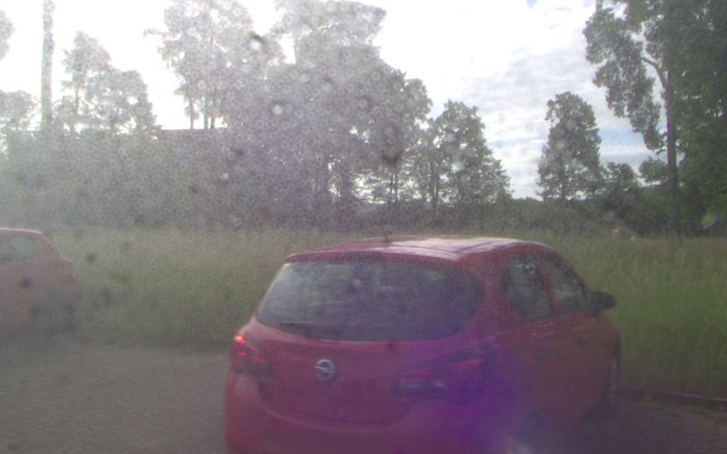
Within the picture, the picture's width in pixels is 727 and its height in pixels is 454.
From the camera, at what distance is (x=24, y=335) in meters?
9.60

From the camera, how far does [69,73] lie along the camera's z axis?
7194cm

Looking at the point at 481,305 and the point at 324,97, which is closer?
the point at 481,305

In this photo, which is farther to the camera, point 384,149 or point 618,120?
point 384,149

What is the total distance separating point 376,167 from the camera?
5527 centimetres

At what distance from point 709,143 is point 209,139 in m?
33.2

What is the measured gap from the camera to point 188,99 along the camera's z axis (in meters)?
53.8

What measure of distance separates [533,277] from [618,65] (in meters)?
45.4

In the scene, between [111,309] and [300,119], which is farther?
[300,119]

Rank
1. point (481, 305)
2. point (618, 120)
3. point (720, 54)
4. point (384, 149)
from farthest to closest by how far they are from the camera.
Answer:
point (384, 149), point (618, 120), point (720, 54), point (481, 305)

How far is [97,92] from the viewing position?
72579mm

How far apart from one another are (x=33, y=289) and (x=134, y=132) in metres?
64.7

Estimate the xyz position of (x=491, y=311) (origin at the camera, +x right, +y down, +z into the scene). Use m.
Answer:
(0.63, 0.40, 3.45)

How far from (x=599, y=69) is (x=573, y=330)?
44.6 metres

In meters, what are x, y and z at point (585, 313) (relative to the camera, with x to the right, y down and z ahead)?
(1.63, 0.61, 5.19)

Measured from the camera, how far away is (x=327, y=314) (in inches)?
154

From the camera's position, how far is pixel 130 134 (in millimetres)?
70064

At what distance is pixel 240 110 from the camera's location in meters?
65.8

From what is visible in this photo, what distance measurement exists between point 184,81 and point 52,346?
156 ft

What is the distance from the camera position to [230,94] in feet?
182

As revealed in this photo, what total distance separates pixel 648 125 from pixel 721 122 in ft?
53.4

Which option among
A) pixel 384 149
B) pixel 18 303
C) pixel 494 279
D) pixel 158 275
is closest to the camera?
pixel 494 279

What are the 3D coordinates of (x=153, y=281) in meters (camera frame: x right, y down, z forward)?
(-3.31, 0.83, 10.67)
